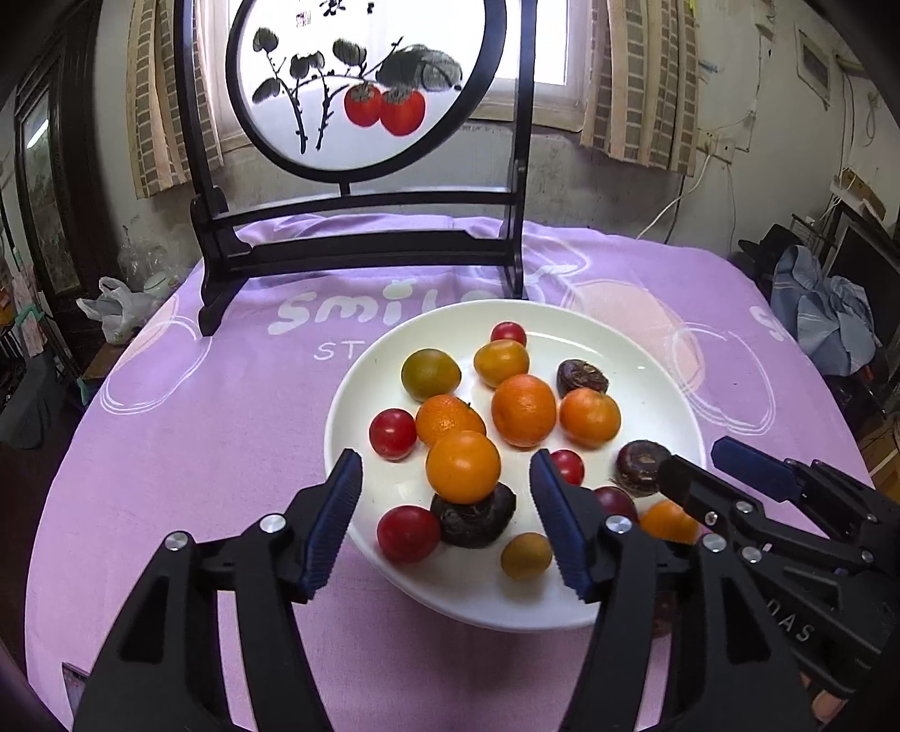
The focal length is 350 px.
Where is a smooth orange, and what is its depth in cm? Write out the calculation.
Location: (523, 405)
Endpoints: (523, 374), (523, 447)
Apparent size = 447 - 374 = 73 px
Real size ≈ 4.6 cm
Depth = focal length · real size / apparent size = 350 · 4.6 / 73 = 22.1 cm
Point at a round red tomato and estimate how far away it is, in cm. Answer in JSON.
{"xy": [408, 532], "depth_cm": 15.1}
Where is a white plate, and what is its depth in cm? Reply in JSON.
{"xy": [460, 583], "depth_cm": 15.7}
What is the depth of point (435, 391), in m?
0.237
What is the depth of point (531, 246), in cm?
42.6
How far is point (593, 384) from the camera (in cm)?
23.9
